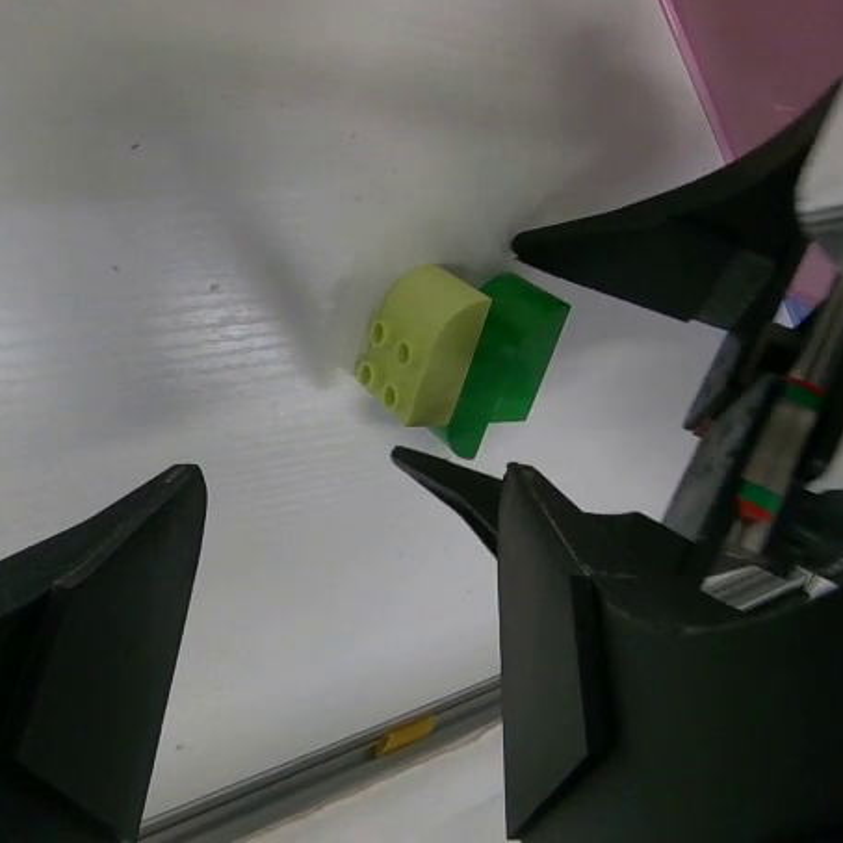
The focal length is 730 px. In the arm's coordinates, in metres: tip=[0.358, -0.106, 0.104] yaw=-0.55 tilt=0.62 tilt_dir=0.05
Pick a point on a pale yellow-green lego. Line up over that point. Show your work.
Pale yellow-green lego: at (426, 324)
Going straight down, the gripper lands at: (178, 319)
Offset right in the image: about 0.073 m
Offset up in the image: about -0.008 m
Image right, in the arm's axes = (cos(yaw), sin(yaw)) = (cos(-0.55), sin(-0.55)) = (0.853, -0.523)
Image up, in the arm's axes = (-sin(yaw), cos(yaw)) = (0.523, 0.853)
Move = offset right * image right + offset up * image up = 0.073 * (0.853, -0.523) + (-0.008) * (0.523, 0.853) = (0.058, -0.045) m
Goal = tip + move = (0.358, -0.106) + (0.058, -0.045) = (0.416, -0.151) m
Length of the move = sqrt(0.058^2 + (-0.045)^2) = 0.073 m
Lined up already (within 0.02 m)? 0.073 >= 0.02, so no
